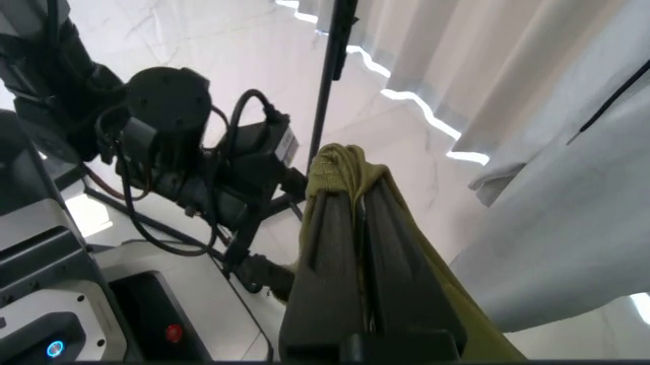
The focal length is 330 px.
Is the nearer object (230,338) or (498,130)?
(230,338)

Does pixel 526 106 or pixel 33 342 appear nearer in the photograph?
pixel 33 342

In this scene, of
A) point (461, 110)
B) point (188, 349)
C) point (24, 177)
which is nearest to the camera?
point (24, 177)

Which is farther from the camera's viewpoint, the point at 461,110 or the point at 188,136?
the point at 461,110

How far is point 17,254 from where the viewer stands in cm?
38.6

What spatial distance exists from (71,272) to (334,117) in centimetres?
105.6

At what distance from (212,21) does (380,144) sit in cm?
105.1

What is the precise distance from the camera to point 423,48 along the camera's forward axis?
1.309m

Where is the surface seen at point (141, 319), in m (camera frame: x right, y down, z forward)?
(-0.317, 0.239, 0.571)

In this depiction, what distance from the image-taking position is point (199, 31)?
153.8cm

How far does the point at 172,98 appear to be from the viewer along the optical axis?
0.276 meters

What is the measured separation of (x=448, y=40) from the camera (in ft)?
4.017

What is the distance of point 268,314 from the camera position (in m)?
0.851

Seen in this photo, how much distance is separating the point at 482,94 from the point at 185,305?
115.5 centimetres

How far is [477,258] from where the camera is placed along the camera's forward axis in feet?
1.546

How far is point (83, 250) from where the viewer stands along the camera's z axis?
424mm

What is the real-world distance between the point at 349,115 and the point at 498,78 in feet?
1.780

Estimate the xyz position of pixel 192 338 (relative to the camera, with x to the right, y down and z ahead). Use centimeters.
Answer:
(-22.8, 27.1, 57.3)

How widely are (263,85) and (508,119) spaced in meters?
0.945

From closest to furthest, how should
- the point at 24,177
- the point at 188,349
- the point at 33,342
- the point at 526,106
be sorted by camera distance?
the point at 33,342, the point at 24,177, the point at 188,349, the point at 526,106

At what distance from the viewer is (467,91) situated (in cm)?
123.2

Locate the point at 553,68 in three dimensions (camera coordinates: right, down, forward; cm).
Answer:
(68.6, -34.4, 97.2)

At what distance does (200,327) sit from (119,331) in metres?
0.228
